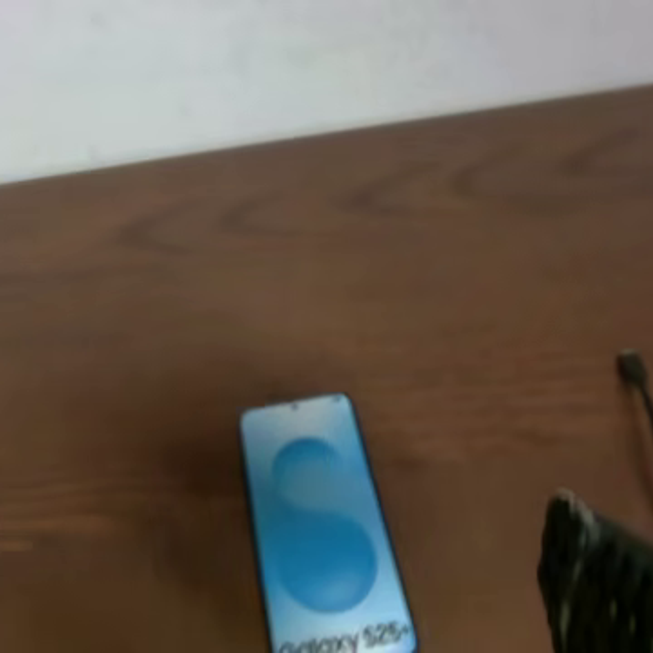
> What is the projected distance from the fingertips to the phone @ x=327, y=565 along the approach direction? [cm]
Roughly 15.9 centimetres.
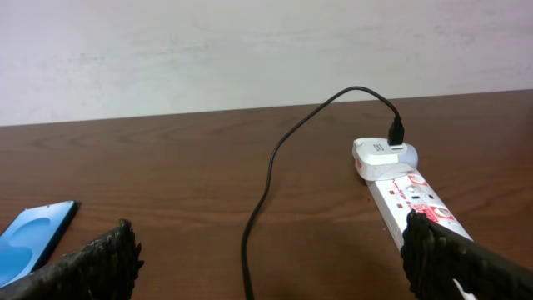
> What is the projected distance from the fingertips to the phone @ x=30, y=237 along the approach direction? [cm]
Roughly 17.7 centimetres.
